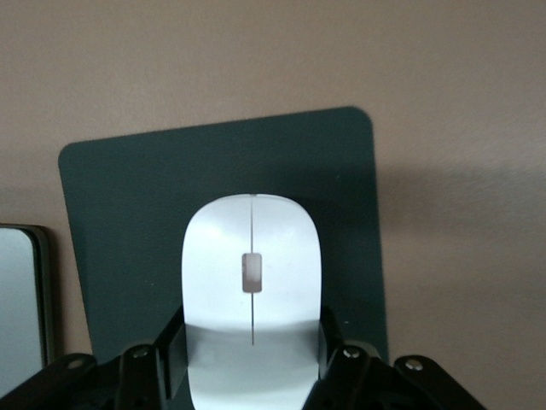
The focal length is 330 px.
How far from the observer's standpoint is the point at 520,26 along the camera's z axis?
150 millimetres

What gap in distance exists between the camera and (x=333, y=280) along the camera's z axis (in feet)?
0.55

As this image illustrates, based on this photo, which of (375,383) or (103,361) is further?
(103,361)

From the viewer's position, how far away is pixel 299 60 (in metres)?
0.16

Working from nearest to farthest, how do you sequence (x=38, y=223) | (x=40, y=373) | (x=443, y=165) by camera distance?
(x=40, y=373) < (x=443, y=165) < (x=38, y=223)

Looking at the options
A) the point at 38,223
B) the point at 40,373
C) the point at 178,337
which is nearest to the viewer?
the point at 40,373

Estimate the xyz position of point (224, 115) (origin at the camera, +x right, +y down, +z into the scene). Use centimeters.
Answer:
(-2.5, -4.6, 16.5)

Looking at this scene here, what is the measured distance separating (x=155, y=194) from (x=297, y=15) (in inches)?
4.43

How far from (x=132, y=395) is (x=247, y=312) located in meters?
0.06

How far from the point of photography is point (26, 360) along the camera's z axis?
178 millimetres

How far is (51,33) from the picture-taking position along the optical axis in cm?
16.8

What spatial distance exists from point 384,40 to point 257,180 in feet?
0.29

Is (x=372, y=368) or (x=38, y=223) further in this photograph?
(x=38, y=223)

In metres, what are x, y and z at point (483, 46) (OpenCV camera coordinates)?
(0.097, -0.075, 0.152)

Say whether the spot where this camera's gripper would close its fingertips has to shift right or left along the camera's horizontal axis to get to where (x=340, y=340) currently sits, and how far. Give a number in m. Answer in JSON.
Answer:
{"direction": "right", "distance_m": 0.035}

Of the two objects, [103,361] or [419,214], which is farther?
[103,361]

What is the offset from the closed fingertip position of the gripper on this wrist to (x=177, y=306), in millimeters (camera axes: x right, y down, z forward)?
(-42, -10, 12)

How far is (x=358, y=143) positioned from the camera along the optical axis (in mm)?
161

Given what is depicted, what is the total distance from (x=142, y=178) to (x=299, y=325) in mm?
107

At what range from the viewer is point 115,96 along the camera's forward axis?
0.17 meters

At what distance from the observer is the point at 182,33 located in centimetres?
16.3

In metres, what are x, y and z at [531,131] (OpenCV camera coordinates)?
(0.120, -0.036, 0.155)

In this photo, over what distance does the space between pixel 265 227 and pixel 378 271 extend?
6.7 cm

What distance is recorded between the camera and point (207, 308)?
138 mm

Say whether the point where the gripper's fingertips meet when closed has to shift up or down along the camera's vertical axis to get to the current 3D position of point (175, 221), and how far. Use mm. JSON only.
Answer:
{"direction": "up", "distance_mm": 56}

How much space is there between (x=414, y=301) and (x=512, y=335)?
5.1cm

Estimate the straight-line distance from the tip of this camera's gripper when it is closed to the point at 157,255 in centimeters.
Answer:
6.5
